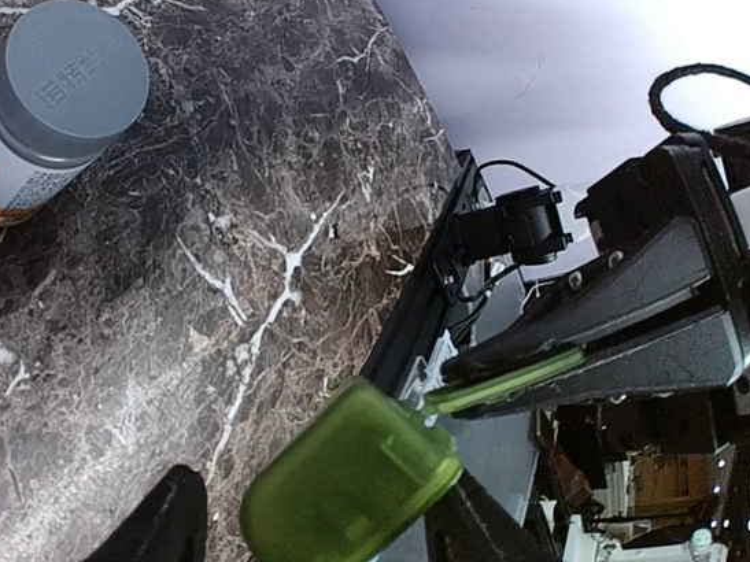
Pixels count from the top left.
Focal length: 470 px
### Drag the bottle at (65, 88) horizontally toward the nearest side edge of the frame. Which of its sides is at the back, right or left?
right

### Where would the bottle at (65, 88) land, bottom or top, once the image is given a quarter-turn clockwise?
top

